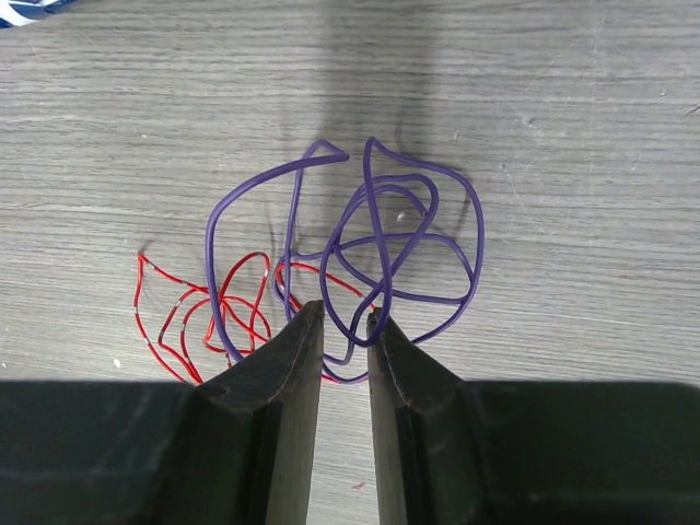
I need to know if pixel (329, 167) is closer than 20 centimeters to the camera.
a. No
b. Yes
b
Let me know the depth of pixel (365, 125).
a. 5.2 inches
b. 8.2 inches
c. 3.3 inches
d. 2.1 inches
a
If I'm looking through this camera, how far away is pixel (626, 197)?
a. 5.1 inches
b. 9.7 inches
a
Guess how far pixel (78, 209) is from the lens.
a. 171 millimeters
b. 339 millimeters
a
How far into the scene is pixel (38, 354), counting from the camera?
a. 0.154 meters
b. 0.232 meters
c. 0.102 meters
b
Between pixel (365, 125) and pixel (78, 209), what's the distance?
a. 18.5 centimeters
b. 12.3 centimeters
b
